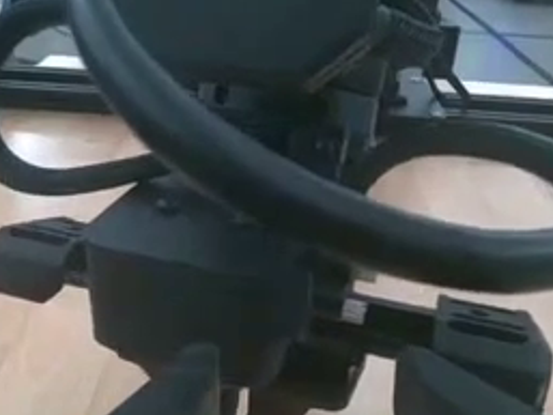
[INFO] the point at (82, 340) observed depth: 338 mm.
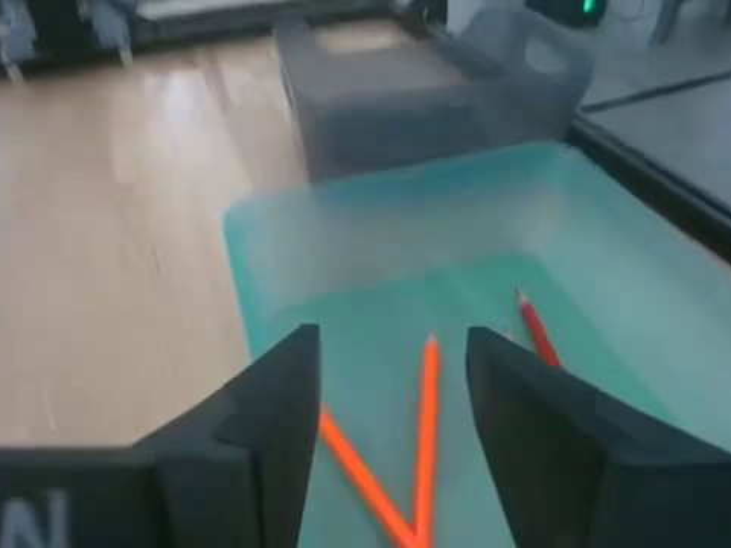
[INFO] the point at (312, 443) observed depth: 90 mm.
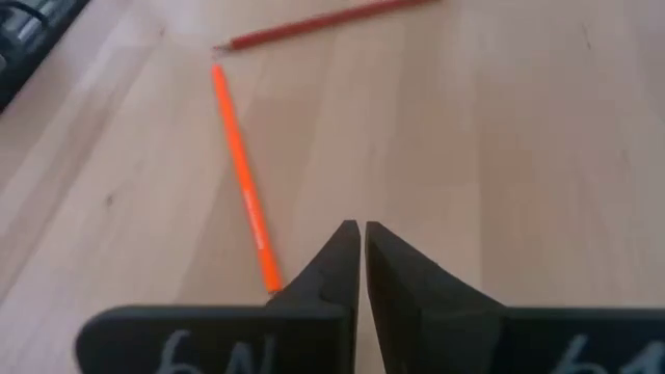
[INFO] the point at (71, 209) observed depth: 198 mm.
